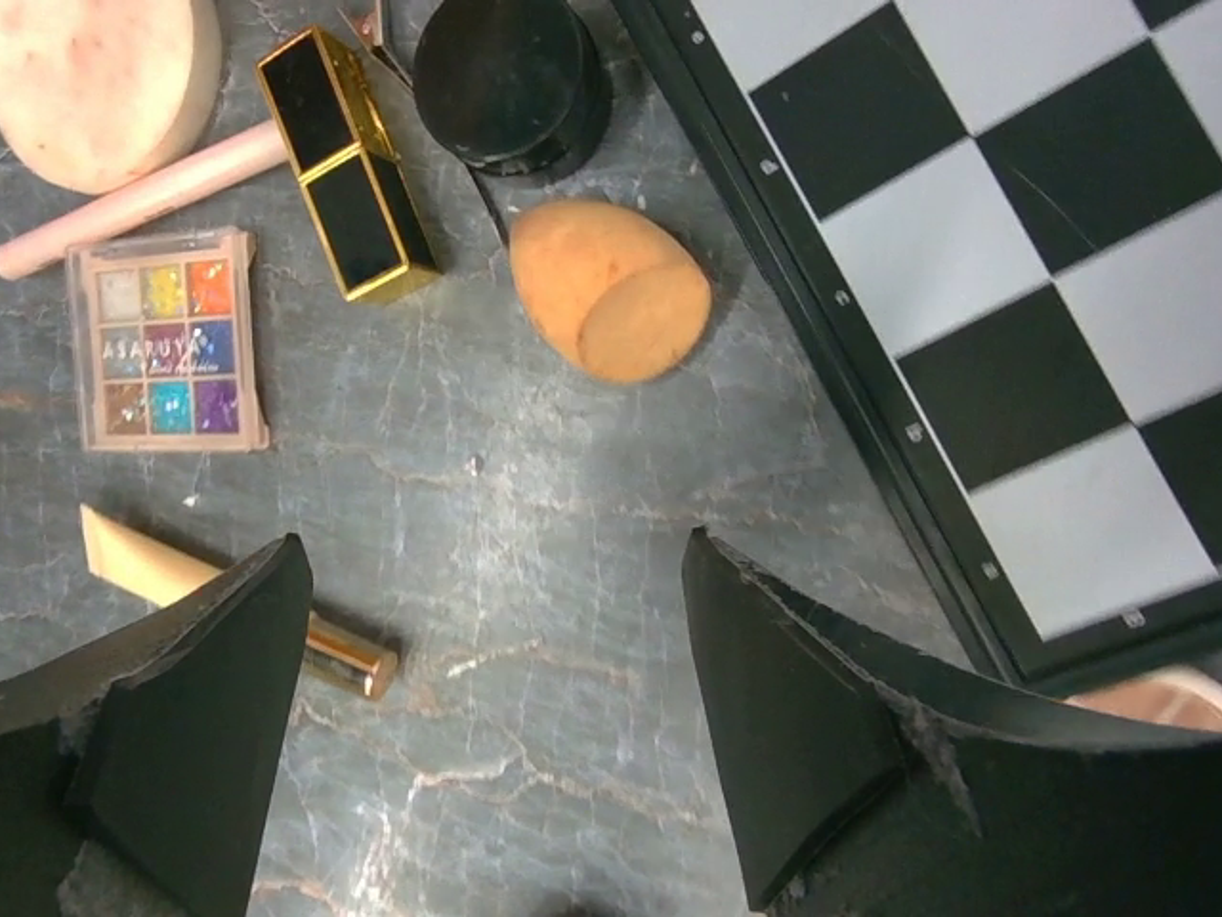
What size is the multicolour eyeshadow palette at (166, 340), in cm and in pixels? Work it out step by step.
True span ~ 7.1 cm
Endpoints: (158, 235), (176, 450)
Span in the image = sqrt((176 - 158)**2 + (450 - 235)**2) = 216 px
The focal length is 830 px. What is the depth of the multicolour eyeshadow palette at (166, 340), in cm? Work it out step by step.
Distance from the camera = focal length * true span / span in the image = 830 * 7.1 / 216 = 27.3 cm
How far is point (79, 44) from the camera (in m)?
0.265
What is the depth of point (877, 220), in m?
0.187
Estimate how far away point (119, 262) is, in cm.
27.5
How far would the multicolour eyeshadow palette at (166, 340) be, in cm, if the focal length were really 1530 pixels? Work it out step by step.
Distance from the camera = focal length * true span / span in the image = 1530 * 7.1 / 216 = 50.3 cm
